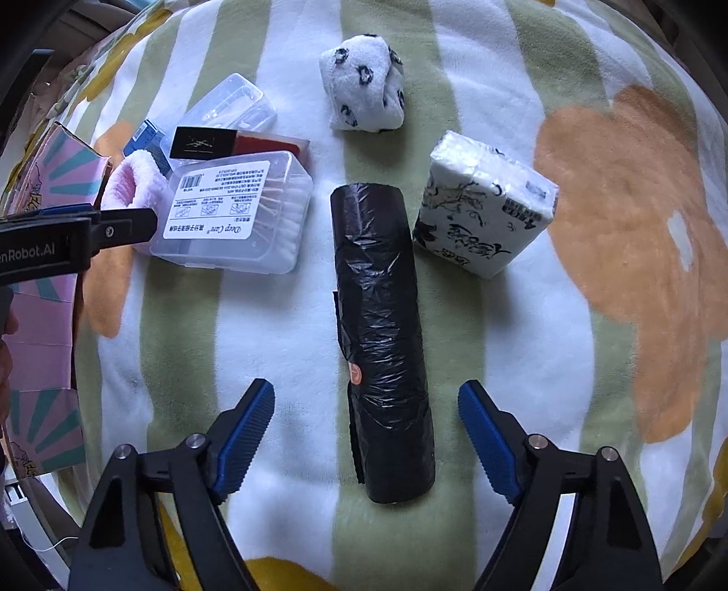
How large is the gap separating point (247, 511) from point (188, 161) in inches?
8.29

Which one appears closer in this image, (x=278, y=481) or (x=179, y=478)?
(x=179, y=478)

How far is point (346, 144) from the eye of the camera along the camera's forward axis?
5.60 inches

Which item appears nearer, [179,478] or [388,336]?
[179,478]

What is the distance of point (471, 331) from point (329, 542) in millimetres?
136

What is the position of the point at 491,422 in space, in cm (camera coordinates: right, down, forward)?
(4.4, 3.8, 8.3)

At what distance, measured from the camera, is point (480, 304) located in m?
0.130

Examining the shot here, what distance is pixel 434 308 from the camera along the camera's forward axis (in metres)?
0.132

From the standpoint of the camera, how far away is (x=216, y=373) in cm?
14.1

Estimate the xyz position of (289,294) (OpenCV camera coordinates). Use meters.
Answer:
(-0.039, -0.008, 0.139)

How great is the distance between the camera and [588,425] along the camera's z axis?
0.364 feet

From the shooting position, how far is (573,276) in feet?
0.398

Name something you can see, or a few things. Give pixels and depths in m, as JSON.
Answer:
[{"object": "black bag roll", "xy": [382, 337], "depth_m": 0.113}, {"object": "blanket", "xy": [591, 227], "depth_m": 0.120}, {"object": "spotted white sock ball", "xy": [364, 87], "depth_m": 0.107}, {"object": "tissue pack", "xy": [484, 205], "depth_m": 0.084}]

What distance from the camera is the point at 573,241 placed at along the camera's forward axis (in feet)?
0.402

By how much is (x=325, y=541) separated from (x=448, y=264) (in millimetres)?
162

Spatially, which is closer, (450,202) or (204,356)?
(450,202)

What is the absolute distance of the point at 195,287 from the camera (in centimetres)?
14.6

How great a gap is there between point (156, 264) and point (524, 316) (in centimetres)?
22.8
